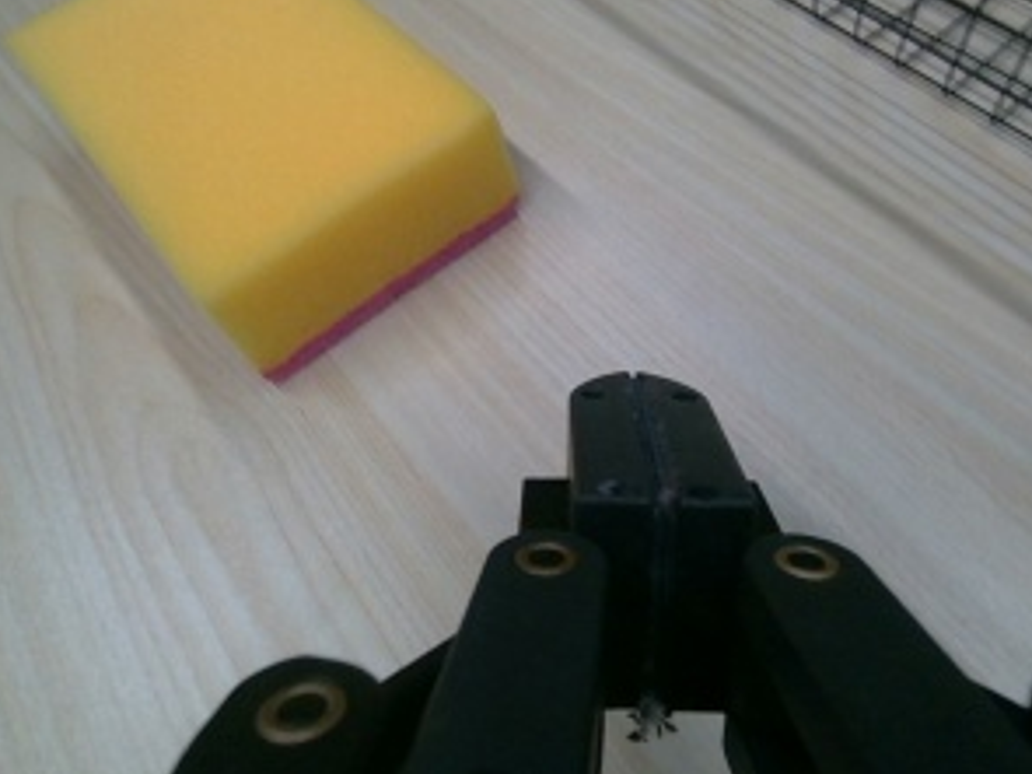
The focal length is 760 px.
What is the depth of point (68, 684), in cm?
13.6
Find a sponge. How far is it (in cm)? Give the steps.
Position in the image: (274, 124)
Endpoints: (136, 214), (388, 25)
Size in the image = sqrt((388 - 136)**2 + (214 - 25)**2) = 315 px
Physical size ~ 6.6 cm
Distance from the camera = focal length * physical size / size in the image = 760 * 6.6 / 315 = 15.9 cm
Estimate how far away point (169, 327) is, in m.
0.17
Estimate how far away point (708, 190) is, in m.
0.17
